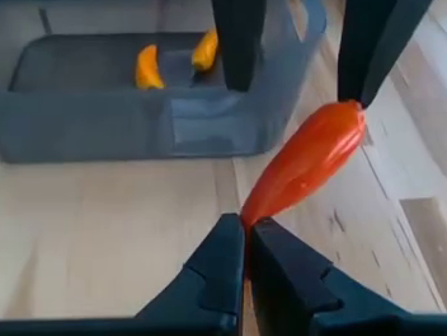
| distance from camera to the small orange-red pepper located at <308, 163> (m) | 0.105 |
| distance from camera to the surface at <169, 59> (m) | 0.293 |
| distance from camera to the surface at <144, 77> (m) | 0.257 |
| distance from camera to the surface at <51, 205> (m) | 0.216 |
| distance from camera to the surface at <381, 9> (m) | 0.109 |
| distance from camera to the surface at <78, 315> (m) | 0.183 |
